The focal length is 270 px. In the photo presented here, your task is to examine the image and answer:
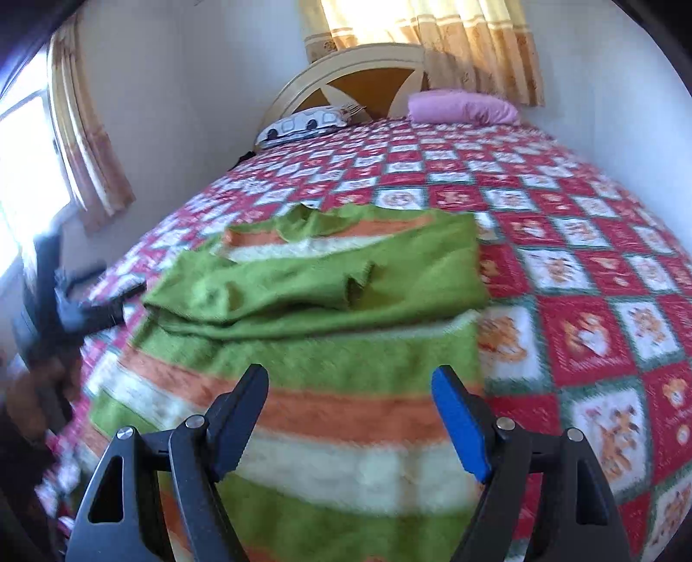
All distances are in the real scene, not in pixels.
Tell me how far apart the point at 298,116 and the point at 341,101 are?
13.30 inches

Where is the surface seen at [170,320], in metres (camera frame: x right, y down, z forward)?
(-0.217, 0.027, 0.272)

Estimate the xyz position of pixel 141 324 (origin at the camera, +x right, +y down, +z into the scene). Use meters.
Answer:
(-0.281, 0.035, 0.280)

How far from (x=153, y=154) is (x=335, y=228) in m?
1.821

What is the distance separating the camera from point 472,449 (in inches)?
2.56

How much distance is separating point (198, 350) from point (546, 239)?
400mm

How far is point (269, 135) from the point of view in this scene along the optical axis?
4.282 feet

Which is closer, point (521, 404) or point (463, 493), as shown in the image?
point (463, 493)

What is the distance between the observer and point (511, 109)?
31.05 inches

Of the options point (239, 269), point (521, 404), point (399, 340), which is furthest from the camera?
point (239, 269)

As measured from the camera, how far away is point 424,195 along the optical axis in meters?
0.383

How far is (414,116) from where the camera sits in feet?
3.085

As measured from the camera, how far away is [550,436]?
5.9cm

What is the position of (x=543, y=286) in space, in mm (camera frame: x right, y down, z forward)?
(179, -11, 198)

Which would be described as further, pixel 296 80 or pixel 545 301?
pixel 296 80

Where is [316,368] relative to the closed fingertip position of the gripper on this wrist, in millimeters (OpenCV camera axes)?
(-22, 11, 45)

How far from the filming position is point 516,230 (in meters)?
0.272

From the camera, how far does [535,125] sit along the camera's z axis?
108.8cm

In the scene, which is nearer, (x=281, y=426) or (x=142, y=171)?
(x=281, y=426)

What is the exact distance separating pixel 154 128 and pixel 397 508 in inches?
85.61

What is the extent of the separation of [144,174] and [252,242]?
5.324 ft

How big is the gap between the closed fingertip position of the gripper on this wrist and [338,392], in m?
0.037

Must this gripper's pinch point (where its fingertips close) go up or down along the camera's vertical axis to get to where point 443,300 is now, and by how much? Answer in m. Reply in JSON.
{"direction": "up", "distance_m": 0.035}

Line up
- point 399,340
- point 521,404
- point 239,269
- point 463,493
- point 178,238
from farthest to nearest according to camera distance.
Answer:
point 178,238
point 239,269
point 399,340
point 521,404
point 463,493

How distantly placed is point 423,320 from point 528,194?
339mm

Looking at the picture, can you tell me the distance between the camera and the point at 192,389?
0.188m

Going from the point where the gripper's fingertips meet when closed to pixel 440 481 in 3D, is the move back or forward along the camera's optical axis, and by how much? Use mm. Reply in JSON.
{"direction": "back", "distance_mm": 26}
